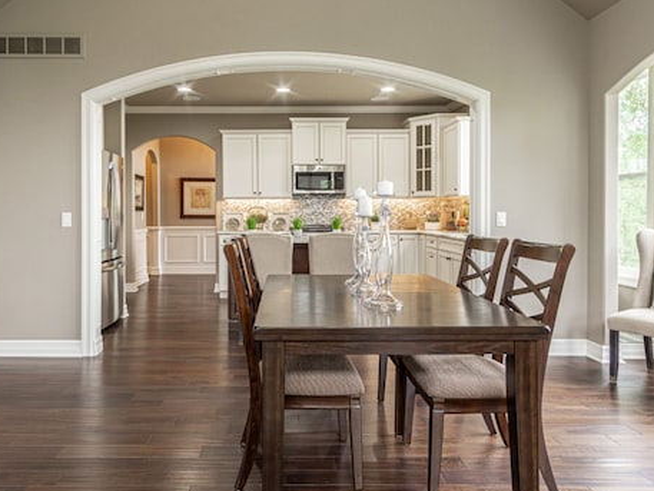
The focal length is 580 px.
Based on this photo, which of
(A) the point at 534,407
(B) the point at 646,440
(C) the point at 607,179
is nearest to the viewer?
(A) the point at 534,407

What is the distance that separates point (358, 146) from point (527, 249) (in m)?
6.11

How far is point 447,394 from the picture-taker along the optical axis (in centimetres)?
242

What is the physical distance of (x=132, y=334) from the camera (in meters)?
5.70

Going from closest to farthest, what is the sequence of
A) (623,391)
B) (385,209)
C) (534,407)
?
(534,407) → (385,209) → (623,391)

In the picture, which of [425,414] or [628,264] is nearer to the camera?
[425,414]

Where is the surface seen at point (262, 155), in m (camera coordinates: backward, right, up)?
(-8.77, -0.99, 1.38)

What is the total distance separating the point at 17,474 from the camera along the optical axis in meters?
2.57

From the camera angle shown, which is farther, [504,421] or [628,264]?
[628,264]

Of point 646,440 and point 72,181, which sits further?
point 72,181

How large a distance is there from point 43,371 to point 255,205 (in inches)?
202

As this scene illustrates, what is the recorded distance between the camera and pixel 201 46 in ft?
15.6

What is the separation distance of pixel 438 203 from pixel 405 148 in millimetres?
978

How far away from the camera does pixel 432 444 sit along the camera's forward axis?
8.08 ft

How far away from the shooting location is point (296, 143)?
28.5ft

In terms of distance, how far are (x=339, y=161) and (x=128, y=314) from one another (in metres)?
3.84

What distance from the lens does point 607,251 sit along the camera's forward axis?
16.2ft

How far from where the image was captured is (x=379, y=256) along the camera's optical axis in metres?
2.74

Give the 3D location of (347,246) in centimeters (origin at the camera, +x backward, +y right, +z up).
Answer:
(-558, 18, -1)

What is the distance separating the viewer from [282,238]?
223 inches

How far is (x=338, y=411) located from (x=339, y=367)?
1.94 feet

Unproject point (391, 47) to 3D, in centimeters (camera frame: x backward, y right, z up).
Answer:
(-491, 54, 166)

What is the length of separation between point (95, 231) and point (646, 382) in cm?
441
